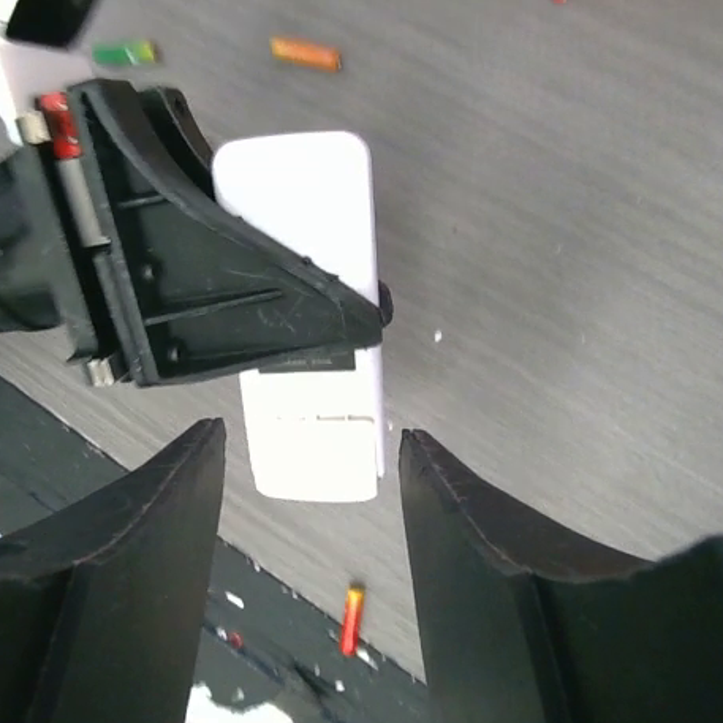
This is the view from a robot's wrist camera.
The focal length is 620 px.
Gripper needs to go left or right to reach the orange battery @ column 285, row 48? Left.
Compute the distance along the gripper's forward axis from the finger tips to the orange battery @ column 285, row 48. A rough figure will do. Still 12 inches.
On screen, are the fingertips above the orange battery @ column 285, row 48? No.
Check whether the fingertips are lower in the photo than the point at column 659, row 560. No.
